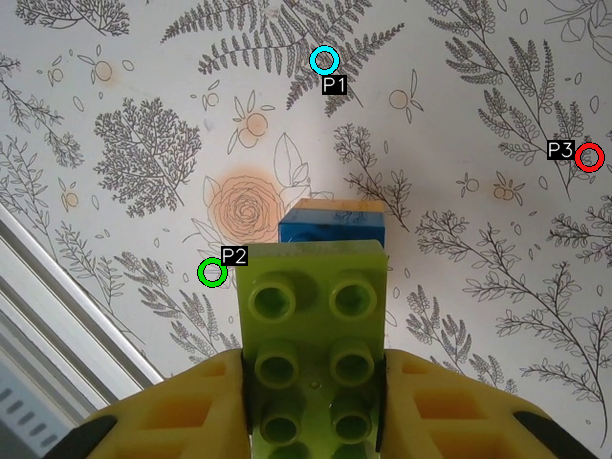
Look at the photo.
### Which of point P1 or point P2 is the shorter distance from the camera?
Point P1.

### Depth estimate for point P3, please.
16.2 cm.

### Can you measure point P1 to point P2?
12.2 cm.

